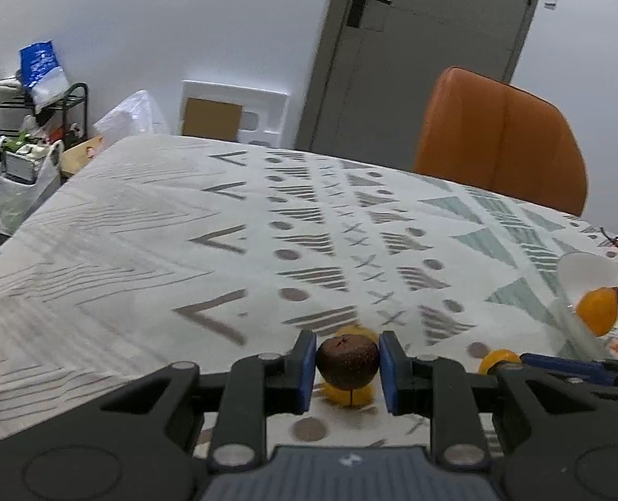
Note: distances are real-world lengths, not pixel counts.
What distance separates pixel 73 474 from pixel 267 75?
168.5 cm

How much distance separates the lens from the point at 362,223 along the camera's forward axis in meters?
0.360

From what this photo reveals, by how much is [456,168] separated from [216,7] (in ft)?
4.137

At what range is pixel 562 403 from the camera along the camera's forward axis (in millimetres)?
71

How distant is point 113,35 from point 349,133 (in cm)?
117.1

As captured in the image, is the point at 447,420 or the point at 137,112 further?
the point at 137,112

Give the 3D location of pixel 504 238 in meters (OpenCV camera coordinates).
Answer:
(0.220, -0.013, 0.406)

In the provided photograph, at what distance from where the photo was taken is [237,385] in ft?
0.284

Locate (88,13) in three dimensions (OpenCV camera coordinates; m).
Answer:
(-1.004, -1.025, 1.296)

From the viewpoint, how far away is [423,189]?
478 mm

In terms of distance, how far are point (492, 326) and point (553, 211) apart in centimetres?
39.1

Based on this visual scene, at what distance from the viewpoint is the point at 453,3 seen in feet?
4.487

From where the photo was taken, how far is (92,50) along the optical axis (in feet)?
4.579

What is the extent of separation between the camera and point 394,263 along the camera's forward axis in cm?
31.5

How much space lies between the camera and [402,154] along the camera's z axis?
5.762ft

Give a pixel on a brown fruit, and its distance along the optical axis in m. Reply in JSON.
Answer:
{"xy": [347, 362], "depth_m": 0.129}

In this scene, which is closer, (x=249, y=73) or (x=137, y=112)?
(x=137, y=112)
